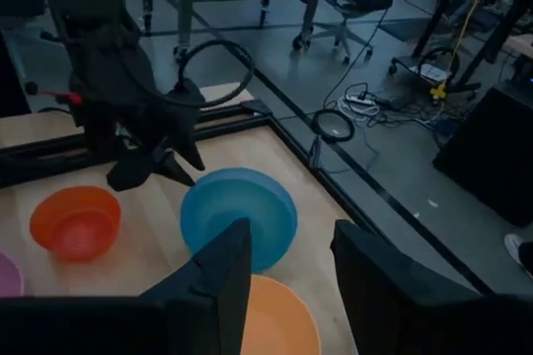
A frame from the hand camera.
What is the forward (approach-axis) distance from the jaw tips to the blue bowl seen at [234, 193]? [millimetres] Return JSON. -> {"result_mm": 363}
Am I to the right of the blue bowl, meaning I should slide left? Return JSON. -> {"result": true}
